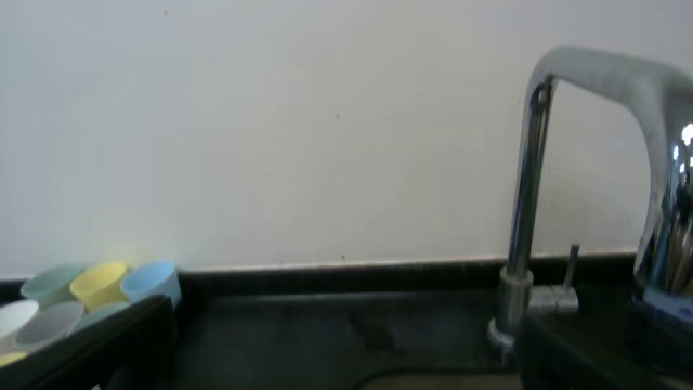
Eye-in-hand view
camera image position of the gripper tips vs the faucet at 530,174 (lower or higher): Lower
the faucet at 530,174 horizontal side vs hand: Right
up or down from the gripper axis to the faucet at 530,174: Down
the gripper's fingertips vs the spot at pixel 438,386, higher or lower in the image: Higher
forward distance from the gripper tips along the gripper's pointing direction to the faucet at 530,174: 266 mm
